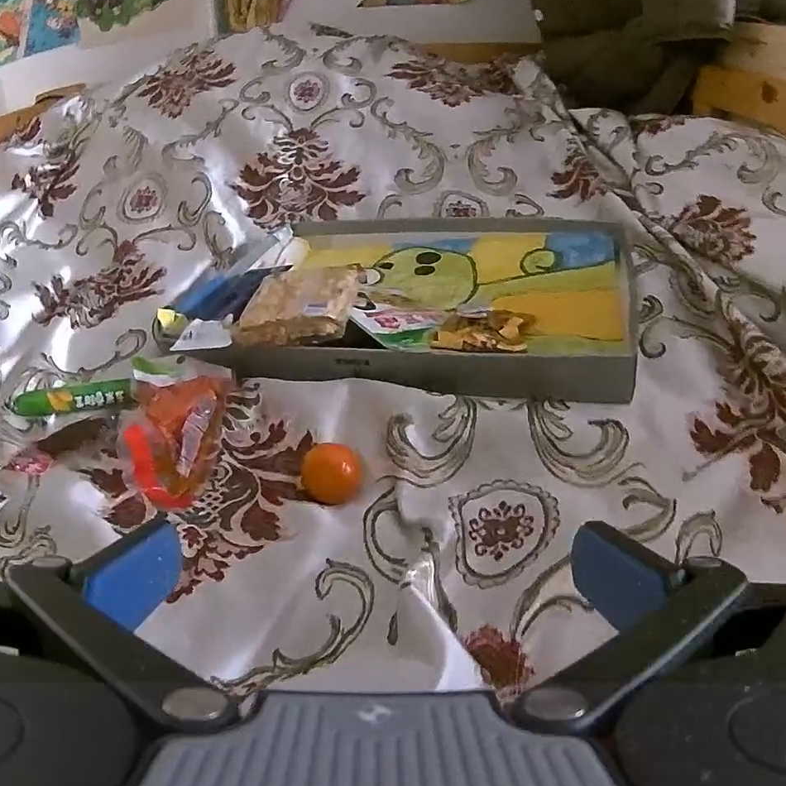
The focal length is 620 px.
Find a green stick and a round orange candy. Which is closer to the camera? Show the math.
Green stick: pixel (76, 399), depth ≈ 40.2 cm
Round orange candy: pixel (333, 473), depth ≈ 33.8 cm
Compare the depths: 33.8 < 40.2
Answer: round orange candy
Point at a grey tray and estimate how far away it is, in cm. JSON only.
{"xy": [452, 374], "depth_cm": 38.4}
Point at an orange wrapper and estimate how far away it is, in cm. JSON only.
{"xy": [175, 436], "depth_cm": 36.5}
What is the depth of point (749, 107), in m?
0.577
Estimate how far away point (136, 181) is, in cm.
70.0
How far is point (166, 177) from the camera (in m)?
0.694
